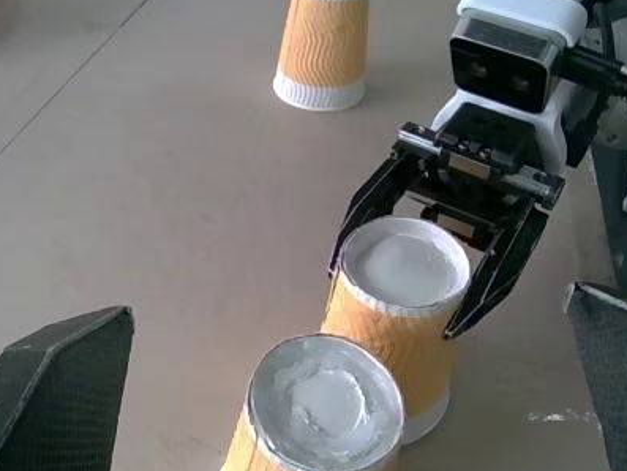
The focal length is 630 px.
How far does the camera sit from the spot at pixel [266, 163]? 16.1 in
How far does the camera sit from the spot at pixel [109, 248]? 13.3 in
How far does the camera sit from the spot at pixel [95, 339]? 3.2 in
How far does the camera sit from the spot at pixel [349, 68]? 17.8 in
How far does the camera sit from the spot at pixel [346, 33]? 17.0 in
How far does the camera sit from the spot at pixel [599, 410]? 3.5 in
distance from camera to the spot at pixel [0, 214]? 13.6 in
